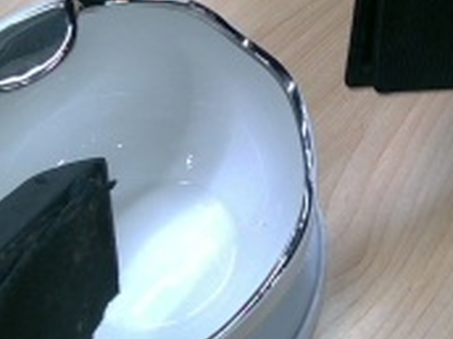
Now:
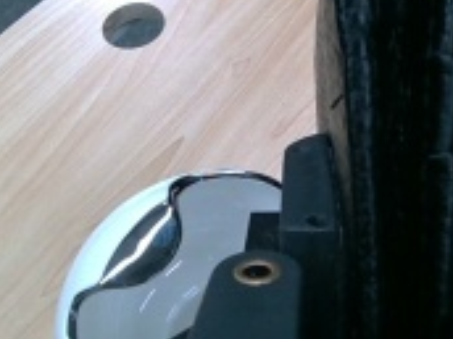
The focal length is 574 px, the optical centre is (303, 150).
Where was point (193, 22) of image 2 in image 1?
out of view
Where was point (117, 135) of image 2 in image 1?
hidden
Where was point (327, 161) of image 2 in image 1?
moved
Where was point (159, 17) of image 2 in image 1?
out of view
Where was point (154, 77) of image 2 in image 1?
out of view
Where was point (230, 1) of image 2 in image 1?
out of view
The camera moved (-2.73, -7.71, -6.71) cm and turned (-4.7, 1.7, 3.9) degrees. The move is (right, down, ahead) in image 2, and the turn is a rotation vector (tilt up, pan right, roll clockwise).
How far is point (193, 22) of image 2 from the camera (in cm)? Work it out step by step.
Match in image 1: out of view, so can't triangulate
Depth by eye ≈ 45.3 cm
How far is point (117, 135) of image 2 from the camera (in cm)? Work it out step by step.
Match in image 1: hidden, so can't triangulate
Depth by eye ≈ 39.8 cm
